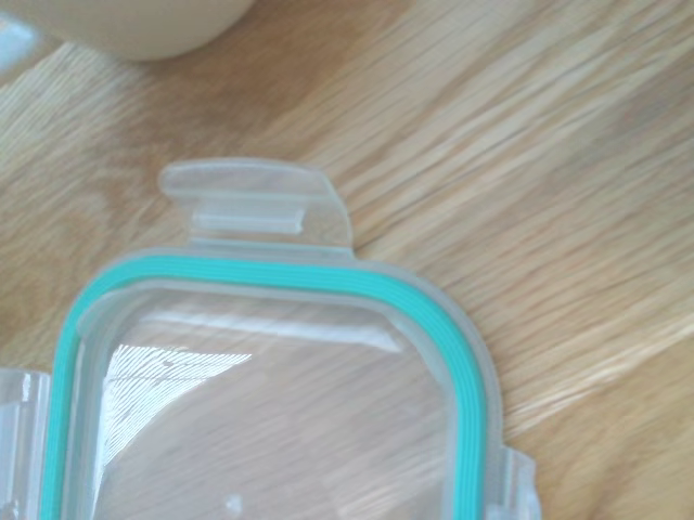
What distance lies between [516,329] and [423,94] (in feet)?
0.21

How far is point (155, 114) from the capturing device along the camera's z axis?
195mm

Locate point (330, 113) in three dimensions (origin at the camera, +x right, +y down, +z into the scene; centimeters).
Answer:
(-0.7, -4.1, 17.5)

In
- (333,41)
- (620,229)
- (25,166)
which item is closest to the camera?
(620,229)

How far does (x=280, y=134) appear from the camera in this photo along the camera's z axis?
179 mm

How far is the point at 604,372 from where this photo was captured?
0.15 m

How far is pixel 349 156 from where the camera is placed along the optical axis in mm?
172

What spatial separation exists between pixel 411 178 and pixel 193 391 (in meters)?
0.09

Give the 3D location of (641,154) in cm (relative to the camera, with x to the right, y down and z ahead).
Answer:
(6.4, -2.5, 14.7)

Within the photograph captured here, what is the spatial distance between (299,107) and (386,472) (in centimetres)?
9.9

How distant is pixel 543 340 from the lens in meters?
0.15

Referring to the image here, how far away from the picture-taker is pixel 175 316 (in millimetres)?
189

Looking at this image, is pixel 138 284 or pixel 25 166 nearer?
pixel 138 284

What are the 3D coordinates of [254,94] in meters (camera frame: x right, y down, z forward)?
(-0.029, -0.048, 0.183)

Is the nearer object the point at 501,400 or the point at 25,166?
the point at 501,400

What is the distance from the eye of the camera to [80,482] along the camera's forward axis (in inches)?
7.75

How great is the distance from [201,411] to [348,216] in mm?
70

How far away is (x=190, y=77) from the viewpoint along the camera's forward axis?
0.626 feet

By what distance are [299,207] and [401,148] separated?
0.03 meters

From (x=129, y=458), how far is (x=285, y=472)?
51 mm

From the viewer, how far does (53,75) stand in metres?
0.21

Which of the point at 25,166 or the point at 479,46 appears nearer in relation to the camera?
the point at 479,46

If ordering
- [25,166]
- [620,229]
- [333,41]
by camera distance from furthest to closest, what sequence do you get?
[25,166] > [333,41] > [620,229]
